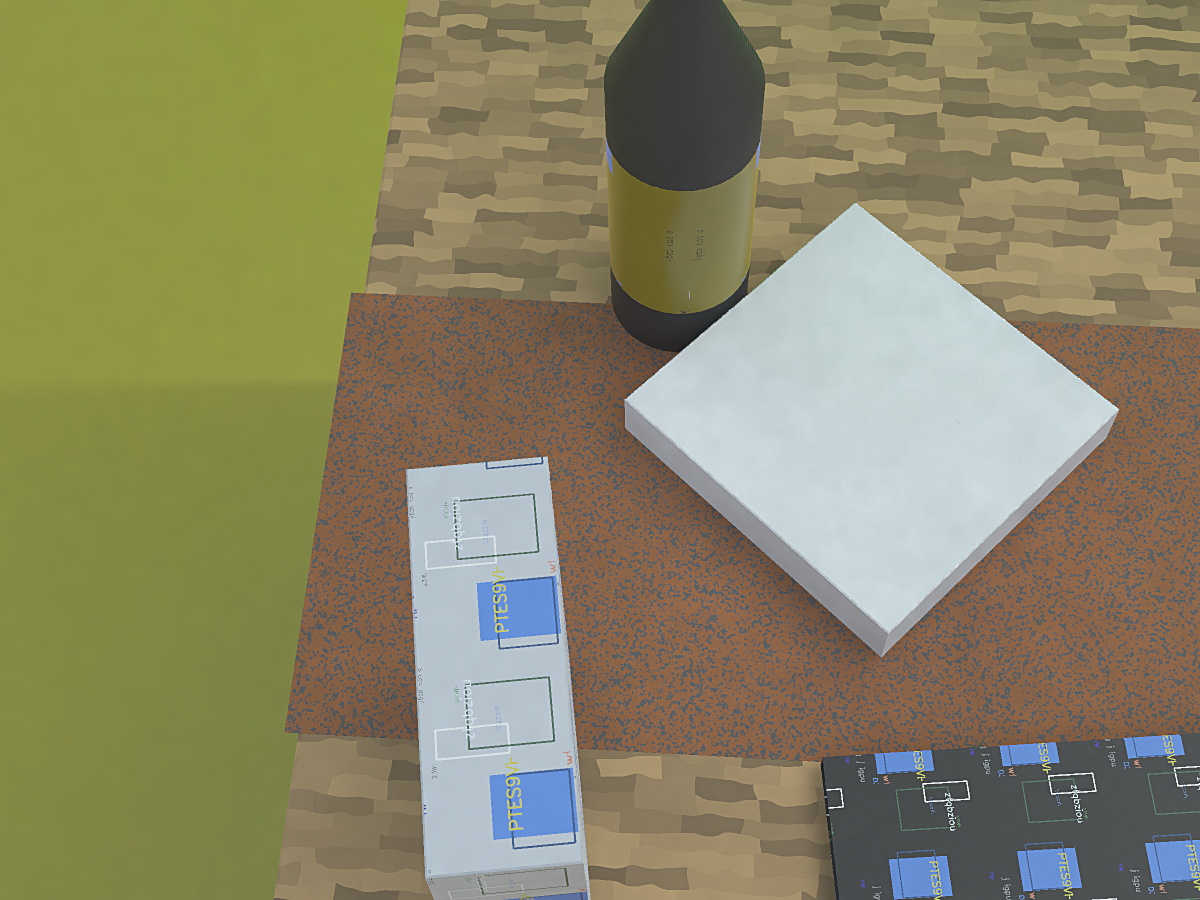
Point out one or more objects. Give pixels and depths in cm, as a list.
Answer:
- box (494, 686): 68.5 cm

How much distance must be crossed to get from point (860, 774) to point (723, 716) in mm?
74

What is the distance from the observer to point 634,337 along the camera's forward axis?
3.331ft

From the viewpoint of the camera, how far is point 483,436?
0.99 m

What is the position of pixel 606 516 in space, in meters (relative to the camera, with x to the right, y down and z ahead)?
(0.003, 0.035, 0.965)

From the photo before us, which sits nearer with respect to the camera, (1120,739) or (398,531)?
(1120,739)

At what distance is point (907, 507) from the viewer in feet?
3.04

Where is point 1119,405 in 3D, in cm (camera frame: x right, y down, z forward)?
(28.0, -2.4, 98.9)

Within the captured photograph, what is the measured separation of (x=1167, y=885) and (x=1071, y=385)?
258 mm

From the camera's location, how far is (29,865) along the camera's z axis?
1.61 metres

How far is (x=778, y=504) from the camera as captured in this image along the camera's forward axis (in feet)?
3.05

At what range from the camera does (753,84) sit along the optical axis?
0.85m

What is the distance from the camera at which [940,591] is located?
92.3cm

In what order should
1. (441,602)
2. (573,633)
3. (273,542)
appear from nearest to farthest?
(441,602) < (573,633) < (273,542)

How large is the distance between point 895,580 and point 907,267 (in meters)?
0.18

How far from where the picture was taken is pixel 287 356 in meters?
1.85

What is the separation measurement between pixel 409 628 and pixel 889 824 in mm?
259

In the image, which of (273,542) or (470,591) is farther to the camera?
(273,542)
